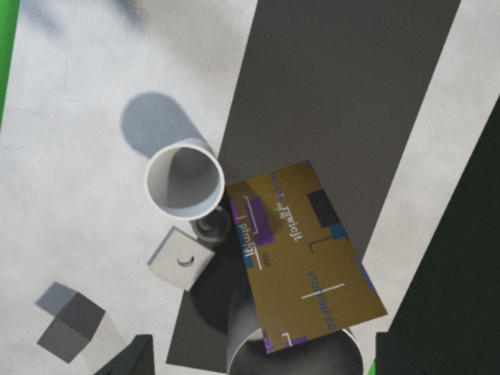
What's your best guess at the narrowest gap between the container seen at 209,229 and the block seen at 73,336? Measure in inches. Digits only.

6.4

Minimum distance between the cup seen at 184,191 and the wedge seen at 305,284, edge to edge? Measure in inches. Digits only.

1.0

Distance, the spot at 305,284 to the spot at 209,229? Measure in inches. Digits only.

6.3

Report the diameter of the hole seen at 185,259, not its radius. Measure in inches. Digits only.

0.8

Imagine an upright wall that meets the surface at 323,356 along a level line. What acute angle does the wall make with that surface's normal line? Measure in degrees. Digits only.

87

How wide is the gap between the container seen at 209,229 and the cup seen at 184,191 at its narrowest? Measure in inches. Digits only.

1.0

